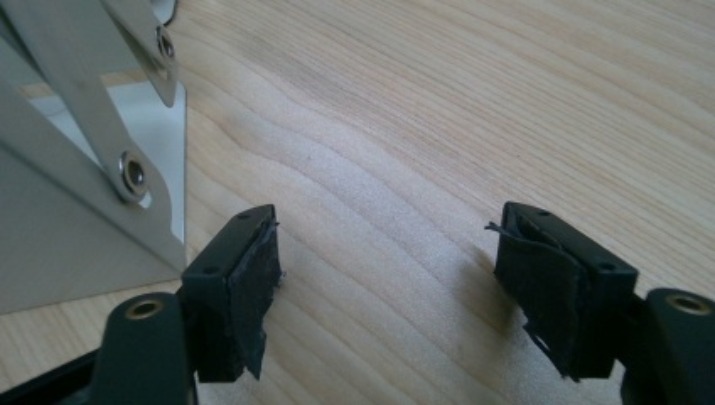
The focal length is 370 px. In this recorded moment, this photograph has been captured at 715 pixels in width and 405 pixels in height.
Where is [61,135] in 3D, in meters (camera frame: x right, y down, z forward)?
(-0.053, -0.012, 0.065)

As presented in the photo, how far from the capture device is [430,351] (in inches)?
3.78

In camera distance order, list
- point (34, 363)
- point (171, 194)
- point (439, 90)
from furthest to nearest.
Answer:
point (439, 90), point (171, 194), point (34, 363)

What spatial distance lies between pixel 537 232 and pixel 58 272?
11.3cm

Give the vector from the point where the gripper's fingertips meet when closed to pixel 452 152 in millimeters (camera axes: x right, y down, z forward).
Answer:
(25, -24, 15)

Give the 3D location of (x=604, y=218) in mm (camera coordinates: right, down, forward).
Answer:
(78, 5, 115)

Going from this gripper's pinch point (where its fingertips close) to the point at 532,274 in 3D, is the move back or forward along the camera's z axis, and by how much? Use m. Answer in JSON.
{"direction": "back", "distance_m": 0.035}

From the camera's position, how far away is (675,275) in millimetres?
106

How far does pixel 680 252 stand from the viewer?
10.9cm

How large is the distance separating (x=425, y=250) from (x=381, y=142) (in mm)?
42

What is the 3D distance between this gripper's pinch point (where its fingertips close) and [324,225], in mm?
19

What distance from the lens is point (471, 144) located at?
0.13 metres

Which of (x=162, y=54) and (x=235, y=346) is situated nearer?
(x=235, y=346)

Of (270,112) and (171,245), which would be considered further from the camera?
(270,112)

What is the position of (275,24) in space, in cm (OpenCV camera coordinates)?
(-3.6, -7.9, 16.3)

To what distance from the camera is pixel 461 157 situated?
127 mm

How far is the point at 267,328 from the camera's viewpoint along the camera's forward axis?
3.90 inches

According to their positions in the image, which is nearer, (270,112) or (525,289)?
(525,289)

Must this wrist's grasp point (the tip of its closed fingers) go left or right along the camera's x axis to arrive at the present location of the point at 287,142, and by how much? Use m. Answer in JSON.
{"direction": "left", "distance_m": 0.033}

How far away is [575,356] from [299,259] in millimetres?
72

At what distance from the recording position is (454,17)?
165 millimetres

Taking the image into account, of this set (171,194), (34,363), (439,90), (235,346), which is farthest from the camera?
(439,90)

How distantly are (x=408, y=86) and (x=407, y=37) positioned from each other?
0.03 meters

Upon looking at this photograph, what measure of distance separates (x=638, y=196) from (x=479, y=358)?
0.253 feet

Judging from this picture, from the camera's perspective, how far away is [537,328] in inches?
3.03

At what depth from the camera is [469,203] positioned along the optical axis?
118 mm

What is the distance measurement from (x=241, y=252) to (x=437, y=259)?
0.06 meters
